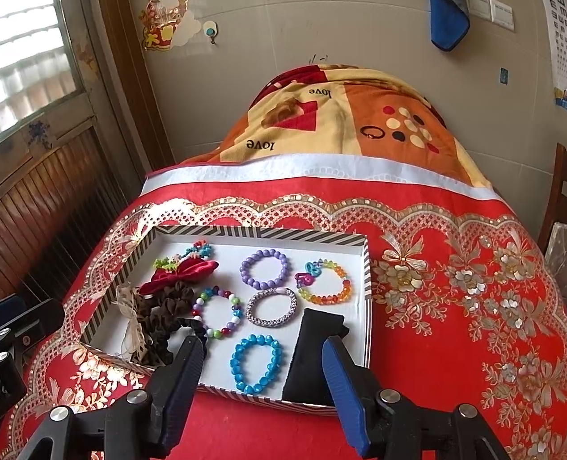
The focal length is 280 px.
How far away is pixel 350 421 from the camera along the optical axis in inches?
2.73

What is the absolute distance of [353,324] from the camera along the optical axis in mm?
291

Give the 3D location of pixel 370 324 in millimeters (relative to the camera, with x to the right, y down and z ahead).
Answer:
(88, 91, 253)

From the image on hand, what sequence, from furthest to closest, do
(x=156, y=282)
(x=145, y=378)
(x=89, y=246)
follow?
(x=89, y=246), (x=156, y=282), (x=145, y=378)

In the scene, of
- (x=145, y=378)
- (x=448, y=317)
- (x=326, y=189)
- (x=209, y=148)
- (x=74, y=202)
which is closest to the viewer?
(x=145, y=378)

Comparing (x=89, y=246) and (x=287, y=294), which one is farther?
(x=89, y=246)

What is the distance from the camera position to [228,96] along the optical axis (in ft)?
2.32

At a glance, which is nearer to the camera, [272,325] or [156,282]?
[272,325]

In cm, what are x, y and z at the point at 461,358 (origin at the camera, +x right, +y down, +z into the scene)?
(20.8, 13.4, 24.1)

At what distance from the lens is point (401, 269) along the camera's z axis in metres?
0.35

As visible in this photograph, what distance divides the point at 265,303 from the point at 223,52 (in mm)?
662

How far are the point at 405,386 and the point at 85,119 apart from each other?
796 millimetres

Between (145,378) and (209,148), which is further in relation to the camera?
(209,148)

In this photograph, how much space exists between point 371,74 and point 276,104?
0.25 metres

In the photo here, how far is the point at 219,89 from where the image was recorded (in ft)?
2.29

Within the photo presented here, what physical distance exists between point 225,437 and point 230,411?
2.8cm

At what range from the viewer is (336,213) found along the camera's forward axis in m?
0.41

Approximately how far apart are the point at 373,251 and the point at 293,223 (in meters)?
0.12

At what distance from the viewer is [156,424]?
0.06 metres

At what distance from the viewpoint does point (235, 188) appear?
469 mm

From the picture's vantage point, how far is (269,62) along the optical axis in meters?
0.63

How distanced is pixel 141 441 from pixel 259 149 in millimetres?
509

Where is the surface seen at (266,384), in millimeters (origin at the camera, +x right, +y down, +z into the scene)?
(-15, 148, 237)
